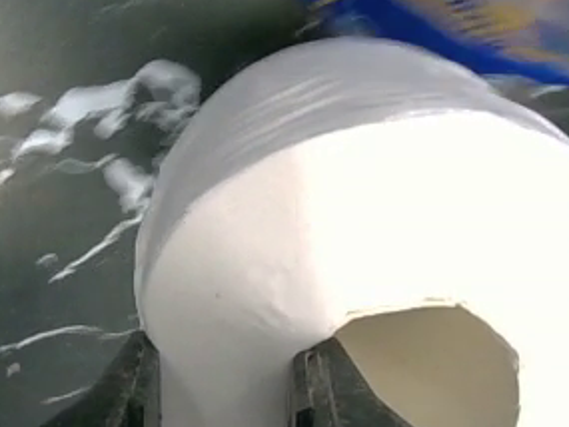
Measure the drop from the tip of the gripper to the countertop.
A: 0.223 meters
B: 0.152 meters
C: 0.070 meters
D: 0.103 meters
B
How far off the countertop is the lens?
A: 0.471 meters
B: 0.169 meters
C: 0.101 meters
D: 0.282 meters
D
